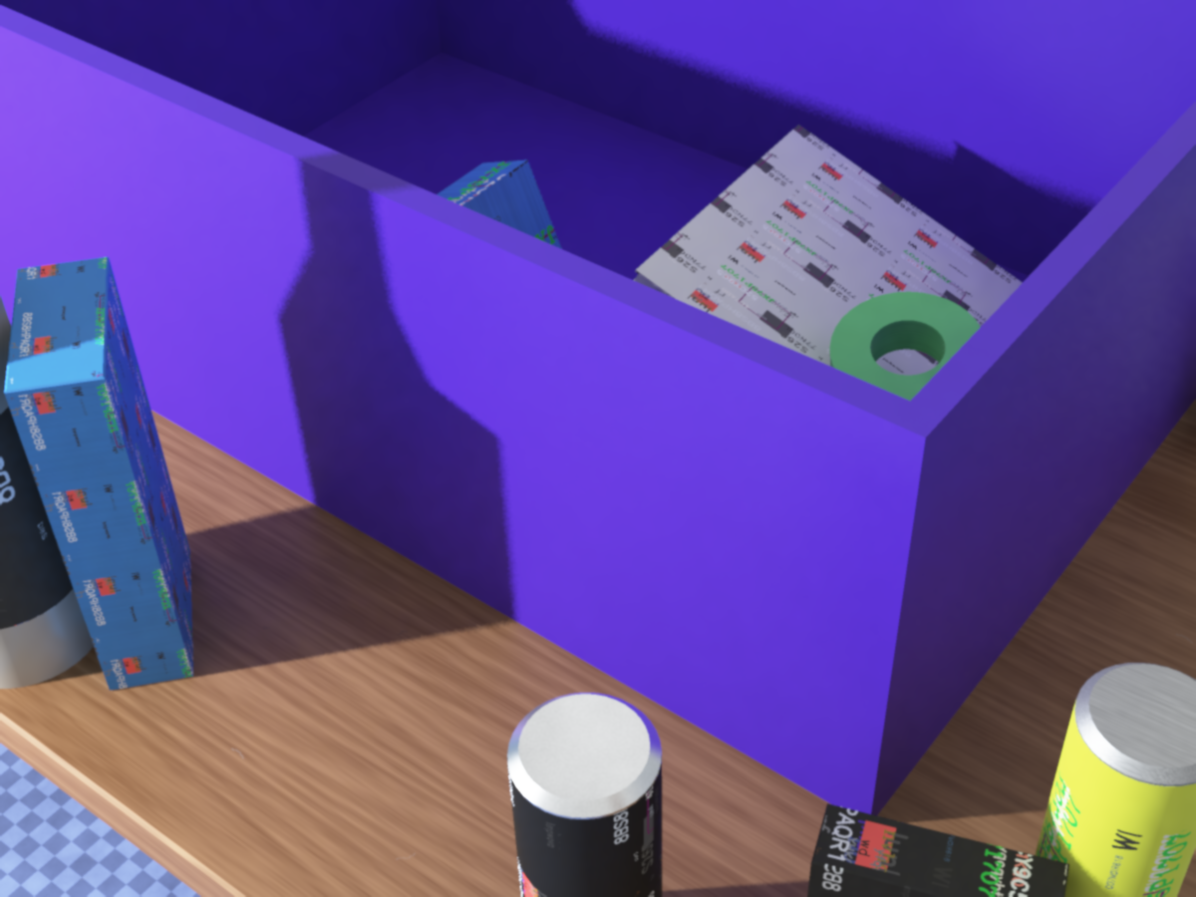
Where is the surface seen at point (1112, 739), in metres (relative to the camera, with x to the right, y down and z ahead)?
(0.175, 0.099, 0.557)

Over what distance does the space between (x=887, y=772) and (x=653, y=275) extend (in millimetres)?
236

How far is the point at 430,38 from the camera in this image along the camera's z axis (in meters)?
1.170

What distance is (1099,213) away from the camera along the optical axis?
63.7 centimetres

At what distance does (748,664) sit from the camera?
2.235 feet

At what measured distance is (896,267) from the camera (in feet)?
2.731

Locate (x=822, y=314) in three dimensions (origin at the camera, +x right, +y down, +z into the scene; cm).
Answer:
(10.5, -6.3, 76.7)

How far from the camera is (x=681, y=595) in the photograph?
0.684m

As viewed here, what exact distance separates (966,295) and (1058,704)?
0.222m

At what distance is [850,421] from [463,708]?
26.7 cm

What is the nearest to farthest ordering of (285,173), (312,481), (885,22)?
1. (285,173)
2. (312,481)
3. (885,22)

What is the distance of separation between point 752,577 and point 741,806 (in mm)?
116

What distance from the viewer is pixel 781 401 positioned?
57.8 centimetres

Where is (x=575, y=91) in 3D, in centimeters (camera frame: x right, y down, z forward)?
(-1.5, -24.4, 112.1)

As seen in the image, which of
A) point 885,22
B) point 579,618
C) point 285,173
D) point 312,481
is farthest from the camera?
point 885,22

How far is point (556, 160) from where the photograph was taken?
1.075 meters

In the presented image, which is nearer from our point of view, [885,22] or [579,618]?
[579,618]

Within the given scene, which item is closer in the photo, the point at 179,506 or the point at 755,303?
the point at 755,303

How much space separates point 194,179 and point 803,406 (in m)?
0.323

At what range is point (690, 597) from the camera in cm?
68.1

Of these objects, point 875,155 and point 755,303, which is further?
point 875,155

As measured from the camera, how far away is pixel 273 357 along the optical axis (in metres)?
0.787

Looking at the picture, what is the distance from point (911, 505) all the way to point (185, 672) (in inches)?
14.36
